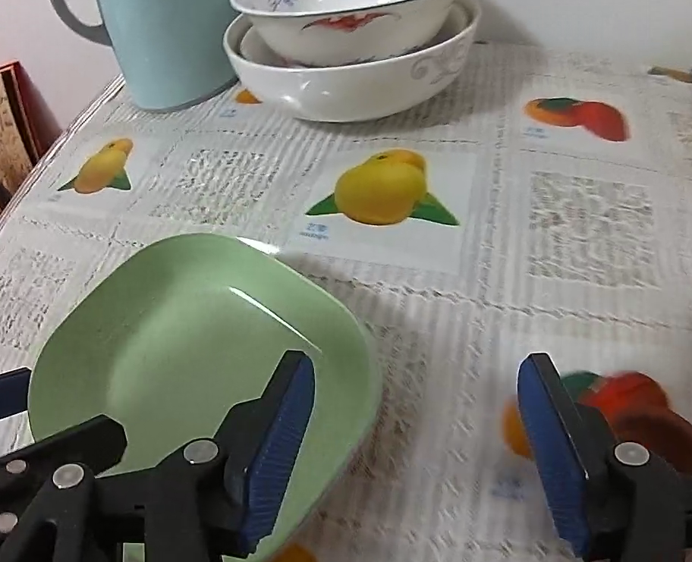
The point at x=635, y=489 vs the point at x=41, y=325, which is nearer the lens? the point at x=635, y=489
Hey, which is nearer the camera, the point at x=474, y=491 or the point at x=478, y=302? the point at x=474, y=491
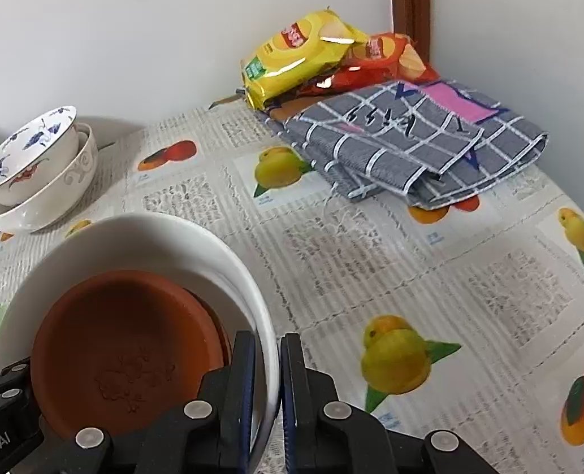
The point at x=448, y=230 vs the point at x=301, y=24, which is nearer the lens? the point at x=448, y=230
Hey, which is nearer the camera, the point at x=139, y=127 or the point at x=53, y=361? the point at x=53, y=361
